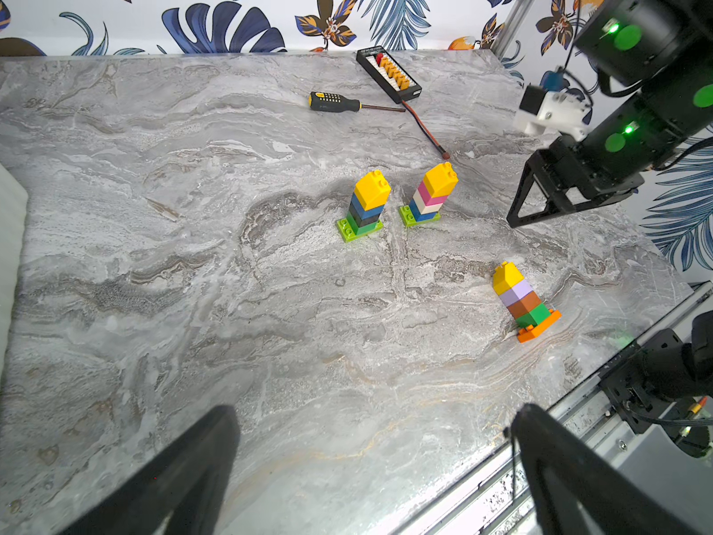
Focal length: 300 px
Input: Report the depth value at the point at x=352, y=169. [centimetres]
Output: About 49.0 centimetres.
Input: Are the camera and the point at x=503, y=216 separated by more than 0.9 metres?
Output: no
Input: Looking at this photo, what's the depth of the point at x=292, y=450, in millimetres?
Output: That's 316 millimetres.
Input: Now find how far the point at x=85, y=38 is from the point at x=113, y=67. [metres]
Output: That's roughly 0.067 metres.
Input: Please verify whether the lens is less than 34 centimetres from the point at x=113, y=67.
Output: no
